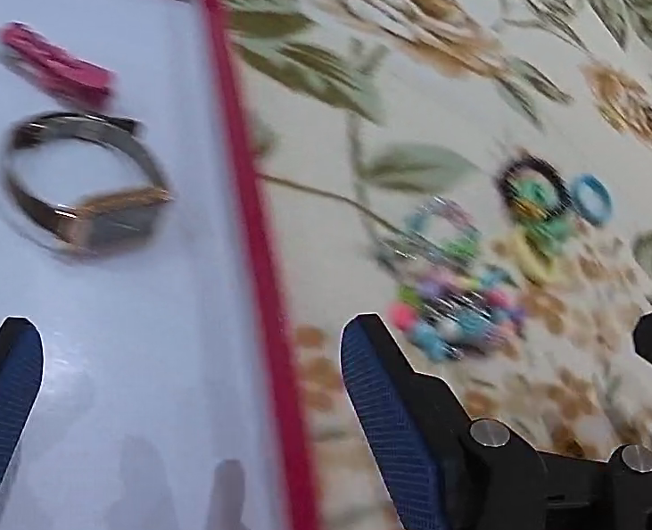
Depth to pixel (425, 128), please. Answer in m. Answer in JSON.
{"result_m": 0.309}
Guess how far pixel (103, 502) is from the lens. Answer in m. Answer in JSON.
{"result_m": 0.151}
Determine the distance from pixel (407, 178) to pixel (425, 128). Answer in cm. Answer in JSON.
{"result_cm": 4.5}
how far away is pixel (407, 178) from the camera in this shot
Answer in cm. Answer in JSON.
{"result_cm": 28.3}
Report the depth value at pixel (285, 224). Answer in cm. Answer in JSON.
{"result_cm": 23.3}
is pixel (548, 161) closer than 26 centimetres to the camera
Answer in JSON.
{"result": false}
